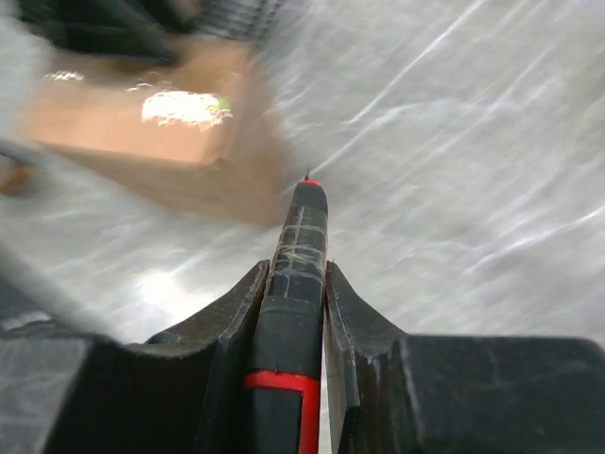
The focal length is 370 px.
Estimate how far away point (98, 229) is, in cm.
48.6
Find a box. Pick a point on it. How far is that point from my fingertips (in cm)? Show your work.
Where the fingertips would meet: at (296, 271), depth ≈ 14.9 cm
Box: at (185, 134), depth ≈ 26.3 cm
Forward = object depth − fingertip depth = 26.3 − 14.9 = 11.4 cm
Right of the fingertips ≈ -8.2 cm
Down from the fingertips ≈ -8.2 cm
Distance = √(forward² + right² + down²) = √(11.4² + (-8.2)² + (-8.2)²) = 16.3 cm
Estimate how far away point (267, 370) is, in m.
0.089
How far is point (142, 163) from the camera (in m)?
0.270
